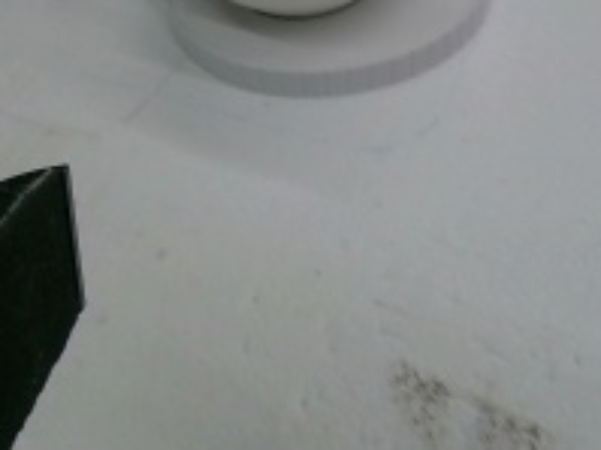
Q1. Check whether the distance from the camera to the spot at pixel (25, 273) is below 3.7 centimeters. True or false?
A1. false

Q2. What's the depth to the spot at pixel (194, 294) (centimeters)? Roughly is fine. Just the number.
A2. 24

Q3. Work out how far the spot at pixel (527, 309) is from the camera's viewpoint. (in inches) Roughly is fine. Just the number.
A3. 9

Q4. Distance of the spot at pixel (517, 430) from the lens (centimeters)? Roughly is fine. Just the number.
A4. 20

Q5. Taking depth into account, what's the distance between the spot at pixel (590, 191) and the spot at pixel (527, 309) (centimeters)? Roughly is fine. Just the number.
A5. 6

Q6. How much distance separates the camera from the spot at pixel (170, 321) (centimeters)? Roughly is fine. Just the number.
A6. 24

